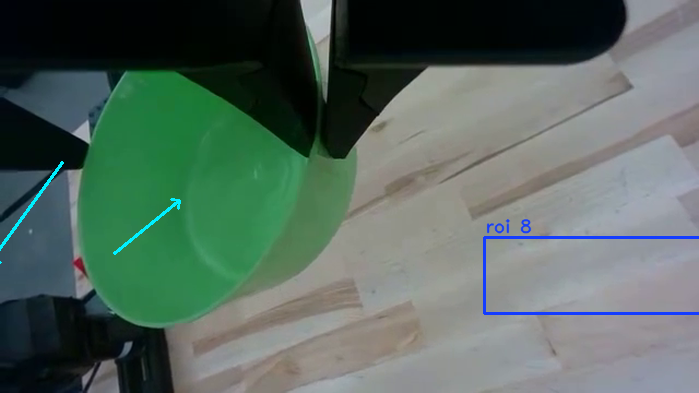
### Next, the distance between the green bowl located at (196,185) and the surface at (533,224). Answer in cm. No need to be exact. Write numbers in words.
twenty-six centimetres

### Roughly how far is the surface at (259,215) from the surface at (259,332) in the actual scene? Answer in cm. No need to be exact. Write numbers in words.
twenty-nine centimetres

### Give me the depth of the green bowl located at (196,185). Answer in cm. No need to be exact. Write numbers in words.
seventeen centimetres

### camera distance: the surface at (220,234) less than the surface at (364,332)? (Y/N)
Y

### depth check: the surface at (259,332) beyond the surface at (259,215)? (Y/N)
Y

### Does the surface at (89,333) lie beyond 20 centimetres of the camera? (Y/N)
Y

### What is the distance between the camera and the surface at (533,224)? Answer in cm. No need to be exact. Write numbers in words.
twenty-nine centimetres

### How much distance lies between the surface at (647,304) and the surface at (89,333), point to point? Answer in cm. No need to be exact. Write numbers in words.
fifty-four centimetres

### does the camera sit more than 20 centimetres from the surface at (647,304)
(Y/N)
Y

